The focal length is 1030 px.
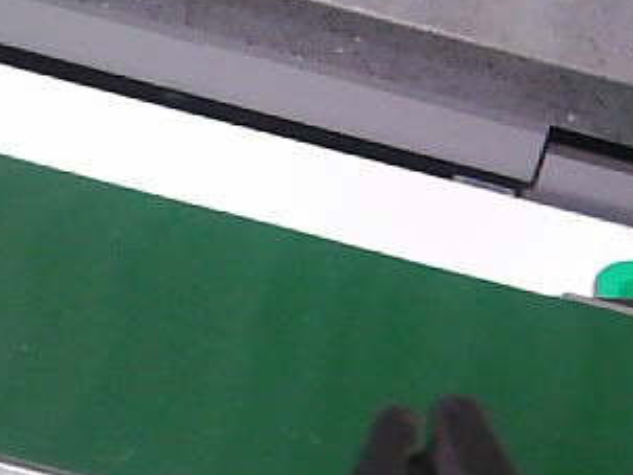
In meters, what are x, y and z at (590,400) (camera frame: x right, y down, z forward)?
(0.103, 0.061, 0.381)

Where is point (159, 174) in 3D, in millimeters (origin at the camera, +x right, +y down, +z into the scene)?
(-86, -35, 581)

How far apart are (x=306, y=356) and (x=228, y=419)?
0.042 m

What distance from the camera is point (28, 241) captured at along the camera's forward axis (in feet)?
1.351

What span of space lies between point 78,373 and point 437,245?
0.256 metres

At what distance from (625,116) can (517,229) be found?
89mm

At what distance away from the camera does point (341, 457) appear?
0.345 meters

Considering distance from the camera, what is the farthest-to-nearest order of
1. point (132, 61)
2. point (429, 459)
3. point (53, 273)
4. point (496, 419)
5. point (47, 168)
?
point (132, 61) → point (47, 168) → point (53, 273) → point (496, 419) → point (429, 459)

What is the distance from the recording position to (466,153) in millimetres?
616

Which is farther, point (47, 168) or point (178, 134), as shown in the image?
point (178, 134)

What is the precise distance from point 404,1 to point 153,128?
6.51 inches

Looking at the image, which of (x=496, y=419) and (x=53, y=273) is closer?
(x=496, y=419)

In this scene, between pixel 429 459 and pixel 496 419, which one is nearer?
pixel 429 459

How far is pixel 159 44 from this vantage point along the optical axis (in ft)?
2.038

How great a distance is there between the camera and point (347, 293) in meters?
0.412

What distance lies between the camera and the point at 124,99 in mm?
637

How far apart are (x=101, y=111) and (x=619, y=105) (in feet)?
0.990

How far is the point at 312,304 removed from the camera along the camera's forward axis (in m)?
0.404

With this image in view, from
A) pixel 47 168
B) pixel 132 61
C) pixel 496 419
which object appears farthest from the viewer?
pixel 132 61

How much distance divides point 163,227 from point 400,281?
0.326 feet

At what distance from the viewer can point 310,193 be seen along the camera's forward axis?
588mm

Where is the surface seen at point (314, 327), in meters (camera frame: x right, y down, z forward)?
(-0.001, 0.034, 0.394)

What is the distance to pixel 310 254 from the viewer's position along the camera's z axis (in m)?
0.430
